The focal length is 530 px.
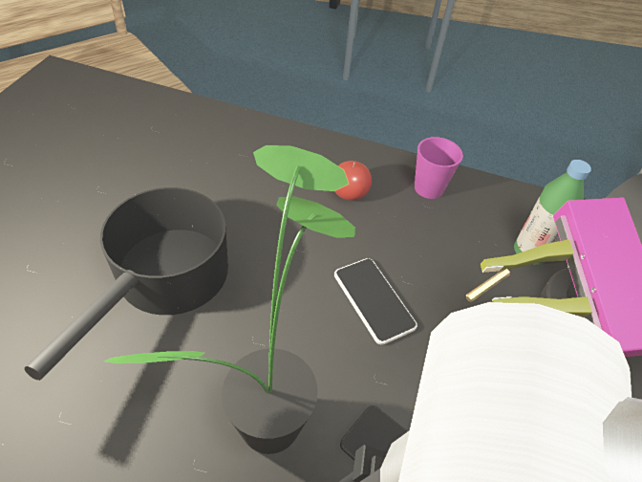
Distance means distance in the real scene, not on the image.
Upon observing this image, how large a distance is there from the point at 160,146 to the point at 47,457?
22.51 inches

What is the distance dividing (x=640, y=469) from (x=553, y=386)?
0.041 metres

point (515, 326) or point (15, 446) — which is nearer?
point (515, 326)

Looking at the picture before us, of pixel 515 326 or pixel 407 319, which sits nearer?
pixel 515 326

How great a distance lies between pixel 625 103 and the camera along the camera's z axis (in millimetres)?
2443

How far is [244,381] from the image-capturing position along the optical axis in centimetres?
61.5

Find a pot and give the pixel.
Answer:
(152, 249)

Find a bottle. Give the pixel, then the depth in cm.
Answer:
(549, 205), 79.6 cm

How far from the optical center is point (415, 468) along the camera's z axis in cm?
22.0

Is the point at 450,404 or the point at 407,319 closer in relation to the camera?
the point at 450,404

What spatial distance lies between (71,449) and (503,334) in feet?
1.976

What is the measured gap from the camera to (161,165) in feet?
3.215

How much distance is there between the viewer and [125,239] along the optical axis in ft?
2.705

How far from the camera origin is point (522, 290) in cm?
85.0

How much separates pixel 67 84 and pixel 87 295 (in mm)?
549

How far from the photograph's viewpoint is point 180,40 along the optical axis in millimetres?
2501

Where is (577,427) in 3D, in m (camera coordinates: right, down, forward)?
(0.100, 0.073, 0.202)

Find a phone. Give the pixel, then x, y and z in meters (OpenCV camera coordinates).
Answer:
(375, 301), at (0.085, 0.093, 0.807)

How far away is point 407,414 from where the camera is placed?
703mm

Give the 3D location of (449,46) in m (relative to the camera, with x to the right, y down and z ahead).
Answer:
(0.654, -0.987, 2.661)
